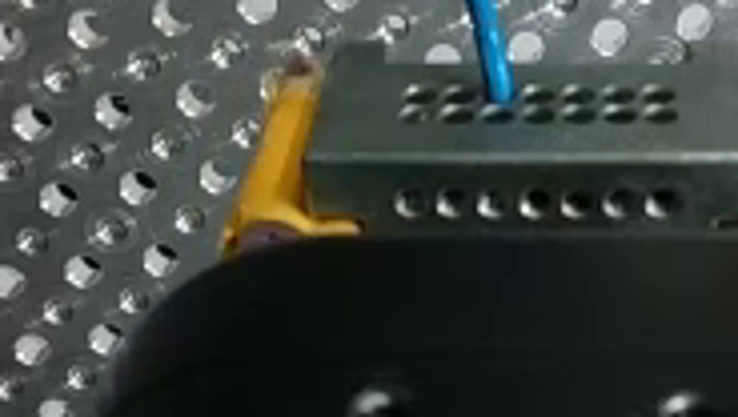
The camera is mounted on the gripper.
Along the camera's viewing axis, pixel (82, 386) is 13.1 inches out.
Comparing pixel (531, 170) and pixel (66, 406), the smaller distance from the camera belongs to pixel (531, 170).
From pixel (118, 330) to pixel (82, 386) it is 0.8 inches.
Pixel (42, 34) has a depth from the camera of 11.6 inches.
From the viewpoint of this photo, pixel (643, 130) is 4.6 inches away.
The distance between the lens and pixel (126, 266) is 12.5 inches.
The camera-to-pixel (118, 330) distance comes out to 12.8 inches.
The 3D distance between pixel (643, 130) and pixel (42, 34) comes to 8.2 inches.
